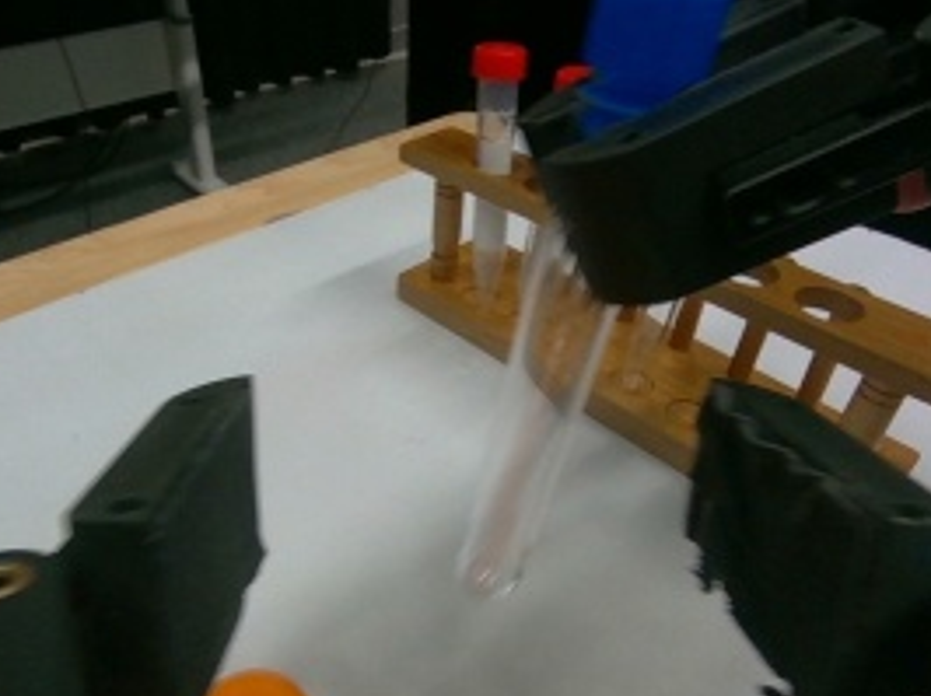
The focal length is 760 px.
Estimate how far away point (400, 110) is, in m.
2.30
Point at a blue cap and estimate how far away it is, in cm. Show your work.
Position in the image: (656, 29)
Endpoints: (589, 61), (712, 61)
Size in pixels = 712 - 589 = 123 px
Real size ≈ 1.5 cm
Depth = focal length * real size / size in pixels = 760 * 1.5 / 123 = 9.3 cm
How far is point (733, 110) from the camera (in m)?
0.09
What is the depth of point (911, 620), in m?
0.07
